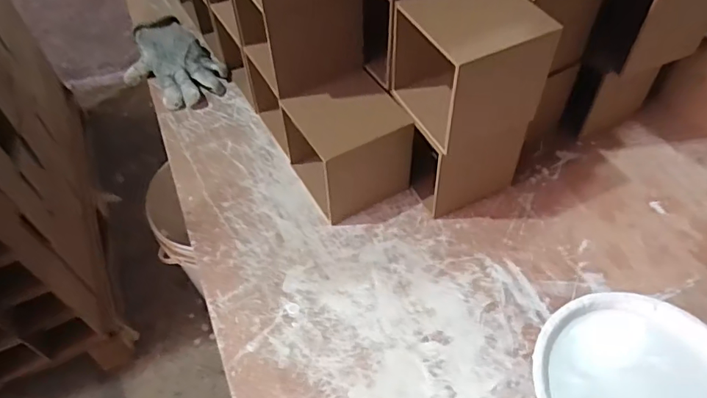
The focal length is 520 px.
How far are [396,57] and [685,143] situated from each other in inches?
16.32

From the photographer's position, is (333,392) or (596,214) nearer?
(333,392)

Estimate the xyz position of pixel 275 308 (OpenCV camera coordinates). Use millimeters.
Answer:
(-81, 113, 538)

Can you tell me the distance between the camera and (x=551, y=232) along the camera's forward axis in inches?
23.25

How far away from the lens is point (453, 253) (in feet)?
1.879

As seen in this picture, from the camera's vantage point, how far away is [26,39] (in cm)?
137.8

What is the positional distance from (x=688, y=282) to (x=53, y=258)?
3.462 feet

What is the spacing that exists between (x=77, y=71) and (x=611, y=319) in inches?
79.24

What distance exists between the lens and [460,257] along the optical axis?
1.868ft

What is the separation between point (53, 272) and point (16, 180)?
0.606 feet

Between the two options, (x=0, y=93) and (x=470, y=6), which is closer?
(x=470, y=6)

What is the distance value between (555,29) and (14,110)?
1.039m

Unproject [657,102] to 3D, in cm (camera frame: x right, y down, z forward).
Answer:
(39.9, -12.7, 68.0)

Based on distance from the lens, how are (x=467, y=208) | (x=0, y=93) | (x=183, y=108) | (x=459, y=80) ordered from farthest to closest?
(x=0, y=93) → (x=183, y=108) → (x=467, y=208) → (x=459, y=80)

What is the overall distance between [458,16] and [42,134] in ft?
3.495

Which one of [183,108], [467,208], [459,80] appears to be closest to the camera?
[459,80]

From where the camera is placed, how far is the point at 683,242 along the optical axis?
57.6cm

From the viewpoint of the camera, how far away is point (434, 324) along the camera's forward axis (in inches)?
20.51

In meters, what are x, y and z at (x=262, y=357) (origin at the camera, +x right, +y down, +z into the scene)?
(-0.088, 0.154, 0.503)

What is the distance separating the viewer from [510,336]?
1.675 feet

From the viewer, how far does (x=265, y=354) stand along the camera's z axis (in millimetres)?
505

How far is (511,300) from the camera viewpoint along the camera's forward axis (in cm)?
53.9
